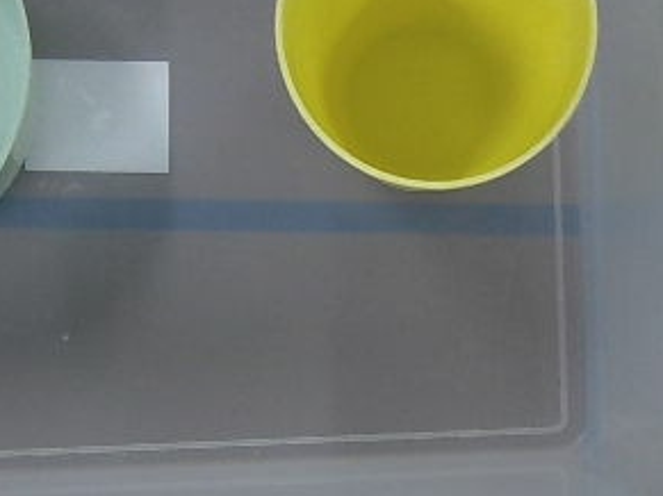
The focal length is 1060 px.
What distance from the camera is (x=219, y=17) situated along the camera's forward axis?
1.127 ft

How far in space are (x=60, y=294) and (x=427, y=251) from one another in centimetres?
11.6

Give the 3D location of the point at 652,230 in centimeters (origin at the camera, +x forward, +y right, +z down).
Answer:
(26.9, 8.2, -0.4)

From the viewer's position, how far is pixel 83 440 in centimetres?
33.4

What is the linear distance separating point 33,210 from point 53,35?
0.06 metres

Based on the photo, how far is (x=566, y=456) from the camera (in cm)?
32.6

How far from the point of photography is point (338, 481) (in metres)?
0.32

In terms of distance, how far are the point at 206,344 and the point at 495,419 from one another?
0.310 ft

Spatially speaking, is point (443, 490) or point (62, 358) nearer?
point (443, 490)

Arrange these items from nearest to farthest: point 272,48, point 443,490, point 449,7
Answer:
point 443,490
point 449,7
point 272,48

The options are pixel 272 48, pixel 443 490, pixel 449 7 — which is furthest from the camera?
pixel 272 48

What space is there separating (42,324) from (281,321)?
0.07 m

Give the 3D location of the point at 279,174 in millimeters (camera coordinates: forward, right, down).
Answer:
(339, -16, -23)

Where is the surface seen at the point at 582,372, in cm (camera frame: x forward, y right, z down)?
(33.0, 7.9, 3.9)

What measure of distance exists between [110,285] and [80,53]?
73mm

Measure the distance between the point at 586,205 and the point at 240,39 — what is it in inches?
4.73

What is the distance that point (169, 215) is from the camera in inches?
13.35

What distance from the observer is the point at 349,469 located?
0.33m

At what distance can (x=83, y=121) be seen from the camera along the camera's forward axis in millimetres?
342

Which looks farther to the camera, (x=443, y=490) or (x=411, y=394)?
(x=411, y=394)

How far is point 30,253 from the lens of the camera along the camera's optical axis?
34.0 cm

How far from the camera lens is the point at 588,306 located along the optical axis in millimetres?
329
